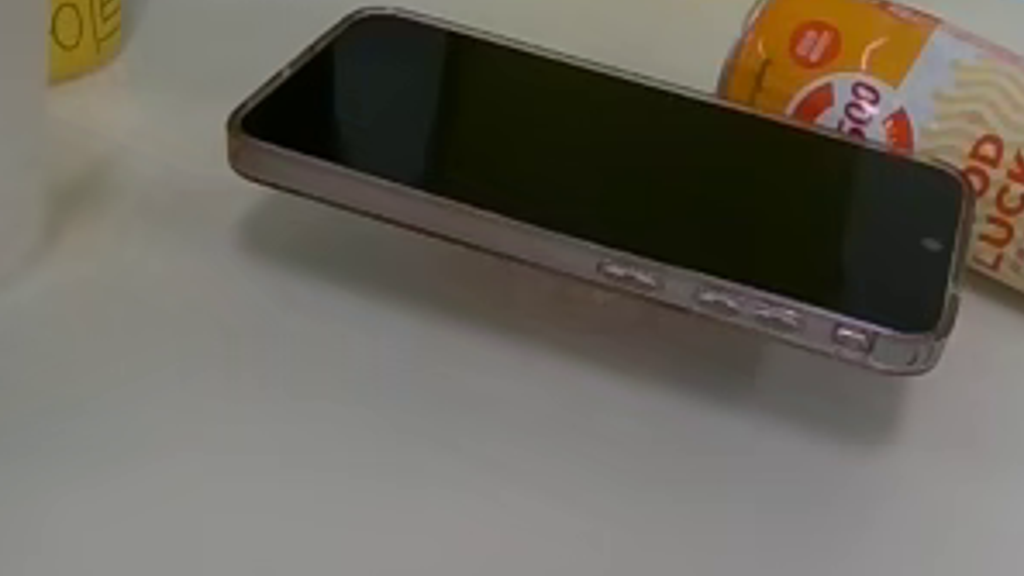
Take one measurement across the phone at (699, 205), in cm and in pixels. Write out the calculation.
Physical span ≈ 16.1 cm
Opposite edges: (269, 81), (955, 280)
Span in pixels = √((955 − 269)² + (280 − 81)²) = 714 px
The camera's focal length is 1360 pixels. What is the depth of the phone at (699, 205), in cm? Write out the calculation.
Distance from the camera = focal length × physical span ÷ span in pixels = 1360 × 16.1 ÷ 714 = 30.7 cm
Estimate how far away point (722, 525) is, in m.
0.277
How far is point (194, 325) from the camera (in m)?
0.302
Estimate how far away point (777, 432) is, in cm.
30.2
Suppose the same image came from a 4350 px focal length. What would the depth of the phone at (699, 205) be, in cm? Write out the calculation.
Distance from the camera = focal length × physical span ÷ span in pixels = 4350 × 16.1 ÷ 714 = 98.1 cm
